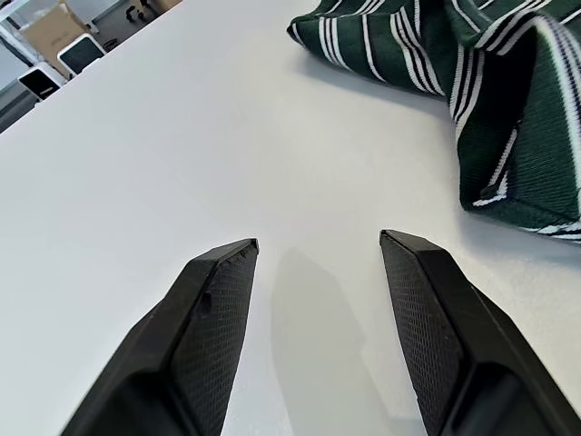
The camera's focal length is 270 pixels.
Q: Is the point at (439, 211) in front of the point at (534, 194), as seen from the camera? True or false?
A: False.
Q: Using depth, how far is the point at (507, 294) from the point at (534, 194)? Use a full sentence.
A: The straight-line distance between the point at (507, 294) and the point at (534, 194) is 34 millimeters.
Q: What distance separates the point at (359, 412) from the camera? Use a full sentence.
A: The distance between the lens and the point at (359, 412) is 90 millimeters.
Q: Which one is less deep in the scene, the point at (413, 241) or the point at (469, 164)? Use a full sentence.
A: Out of the point at (413, 241) and the point at (469, 164), closest to the camera is the point at (413, 241).
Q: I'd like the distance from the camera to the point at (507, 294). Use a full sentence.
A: The z-distance from the camera to the point at (507, 294) is 94 millimeters.
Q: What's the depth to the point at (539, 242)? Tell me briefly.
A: The depth of the point at (539, 242) is 98 millimeters.
